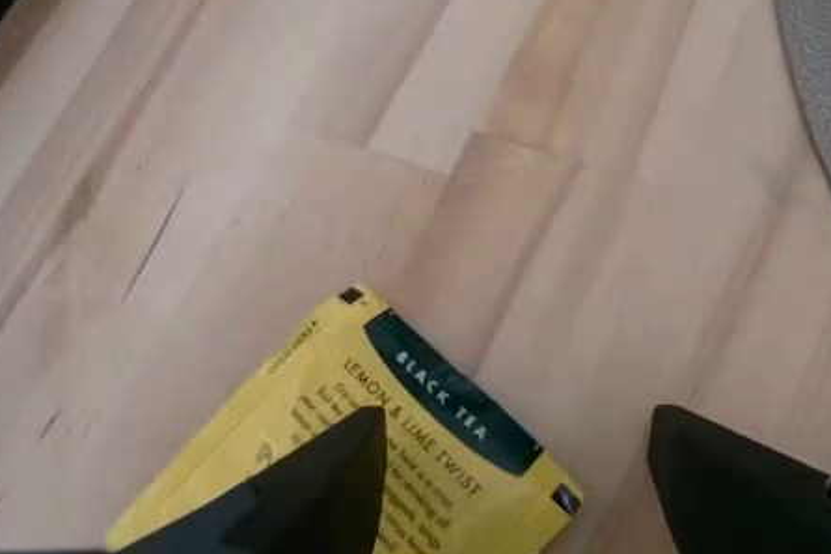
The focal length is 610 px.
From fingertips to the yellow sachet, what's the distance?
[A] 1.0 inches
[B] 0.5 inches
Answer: [B]
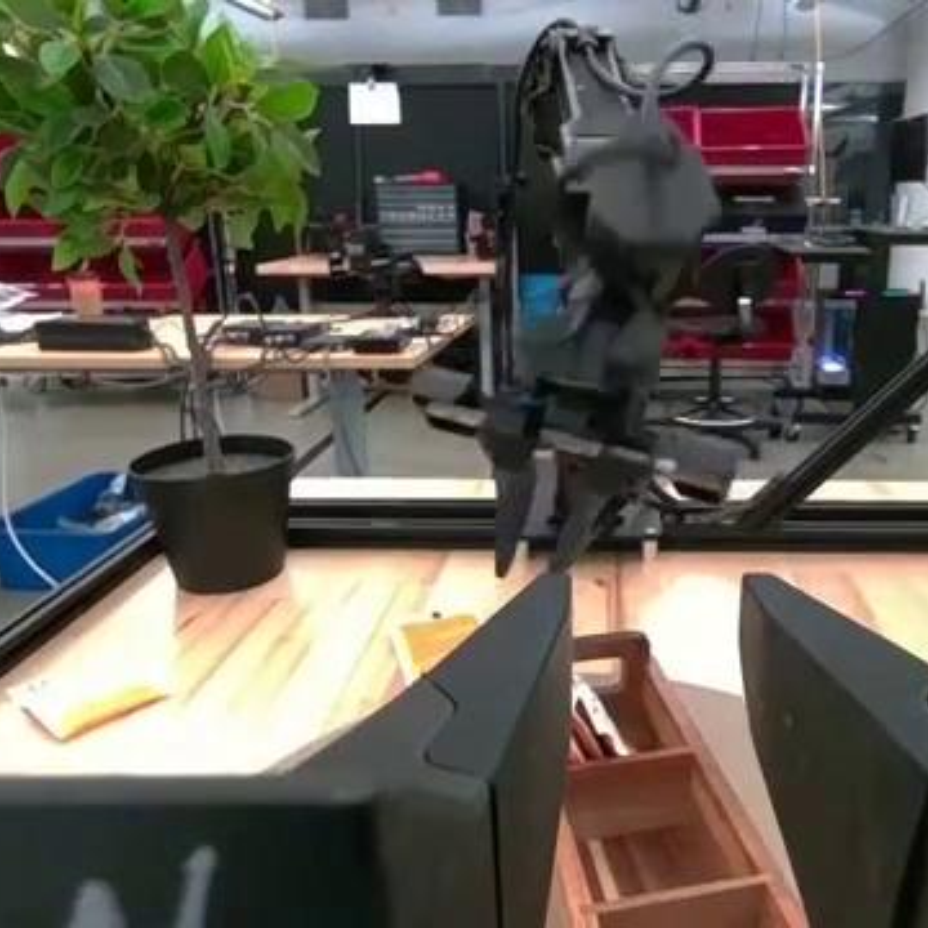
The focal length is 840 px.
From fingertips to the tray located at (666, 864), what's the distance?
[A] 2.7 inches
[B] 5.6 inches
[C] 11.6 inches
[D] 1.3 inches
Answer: [C]
